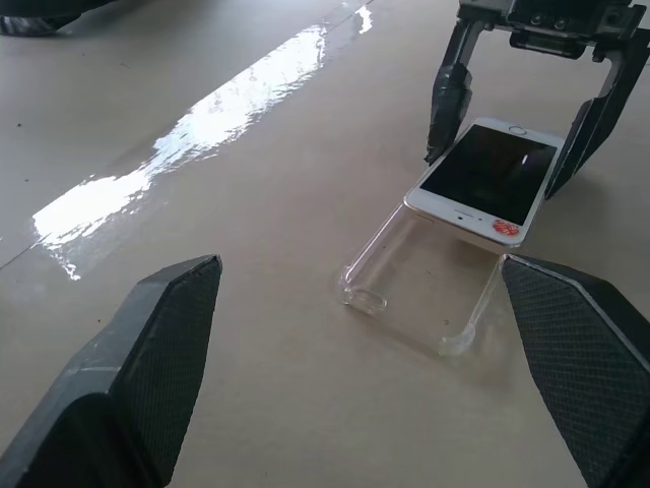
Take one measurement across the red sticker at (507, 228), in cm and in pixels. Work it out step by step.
True size ≈ 1.1 cm
Opposite edges: (493, 224), (519, 232)
Size in pixels = √((519 - 493)² + (232 - 224)²) = 27 px
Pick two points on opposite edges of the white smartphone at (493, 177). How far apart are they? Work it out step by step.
True size ≈ 5.3 cm
Opposite edges: (440, 157), (542, 196)
Size in pixels = √((542 - 440)² + (196 - 157)²) = 109 px
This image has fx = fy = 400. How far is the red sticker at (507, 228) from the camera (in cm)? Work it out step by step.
Depth = focal length × true size / size in pixels = 400 × 1.1 / 27 = 16.3 cm
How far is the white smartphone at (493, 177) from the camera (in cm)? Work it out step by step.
Depth = focal length × true size / size in pixels = 400 × 5.3 / 109 = 19.4 cm
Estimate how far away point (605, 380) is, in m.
0.07
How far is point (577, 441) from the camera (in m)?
0.07
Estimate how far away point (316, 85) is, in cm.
29.2
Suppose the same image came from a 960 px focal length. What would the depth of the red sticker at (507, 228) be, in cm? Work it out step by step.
Depth = focal length × true size / size in pixels = 960 × 1.1 / 27 = 39.1 cm
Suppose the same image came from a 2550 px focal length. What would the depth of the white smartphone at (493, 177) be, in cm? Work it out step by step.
Depth = focal length × true size / size in pixels = 2550 × 5.3 / 109 = 124.0 cm
